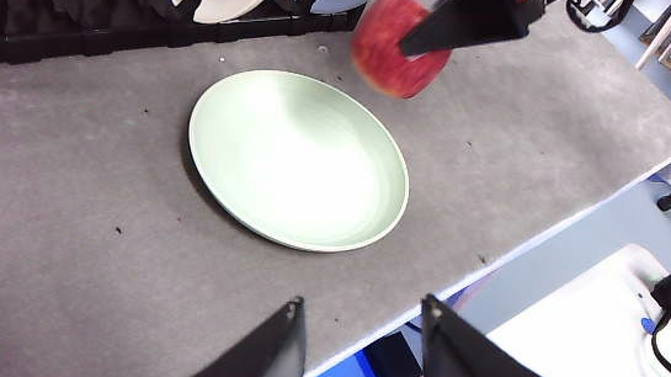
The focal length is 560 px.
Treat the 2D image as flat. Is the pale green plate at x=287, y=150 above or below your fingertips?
above
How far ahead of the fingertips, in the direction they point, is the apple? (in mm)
325
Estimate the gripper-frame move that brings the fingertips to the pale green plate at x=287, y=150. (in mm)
69 left, 61 down, 372 forward
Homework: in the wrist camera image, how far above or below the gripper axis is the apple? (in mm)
11 up
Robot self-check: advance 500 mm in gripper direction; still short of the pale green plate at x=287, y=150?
no
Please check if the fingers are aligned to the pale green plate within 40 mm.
no
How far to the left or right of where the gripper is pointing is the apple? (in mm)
28 right
